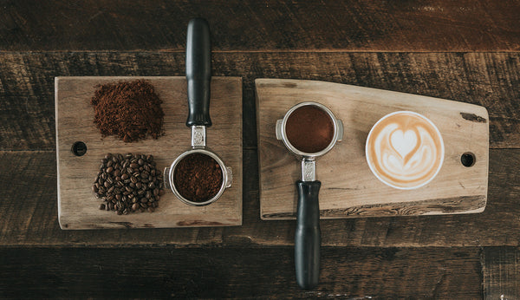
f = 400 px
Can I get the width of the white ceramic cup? 9.4 cm.
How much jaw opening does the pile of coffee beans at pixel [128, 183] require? 8.2 cm.
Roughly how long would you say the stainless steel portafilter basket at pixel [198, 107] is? 21.0 cm.
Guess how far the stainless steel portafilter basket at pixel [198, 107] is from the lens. 44.6 cm.
